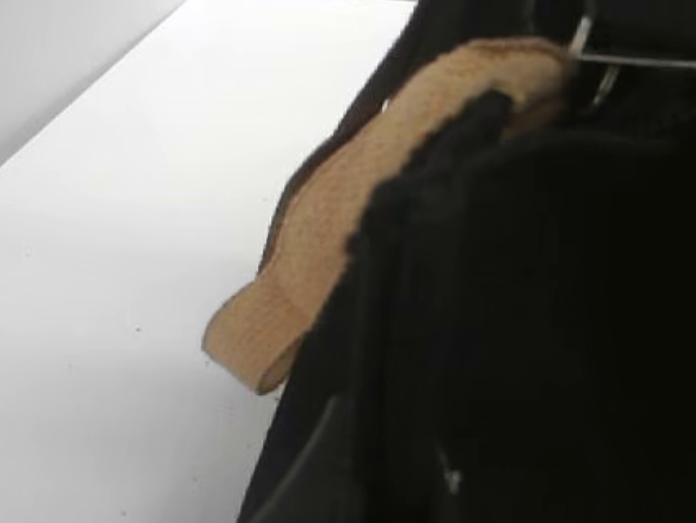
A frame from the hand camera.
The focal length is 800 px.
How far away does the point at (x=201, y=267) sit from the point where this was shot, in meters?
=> I'd say 0.373 meters.
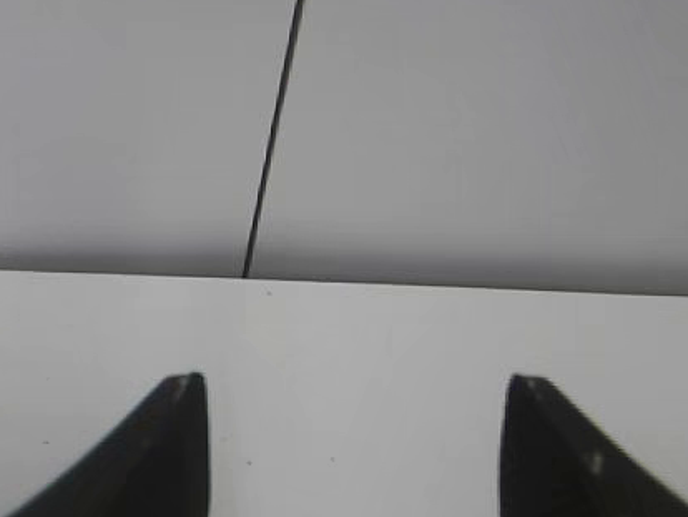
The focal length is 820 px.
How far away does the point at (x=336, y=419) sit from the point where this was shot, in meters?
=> I'd say 0.326 meters.
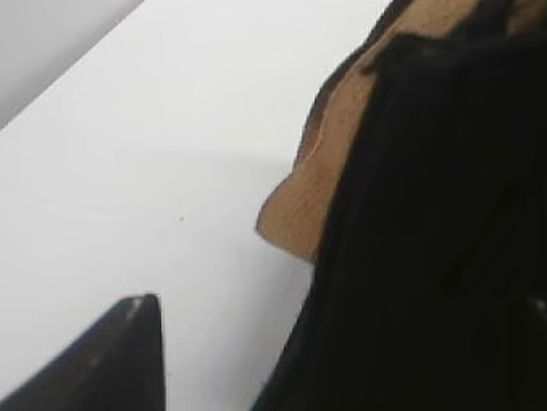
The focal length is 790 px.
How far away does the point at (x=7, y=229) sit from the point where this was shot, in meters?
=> I'd say 0.376 meters.
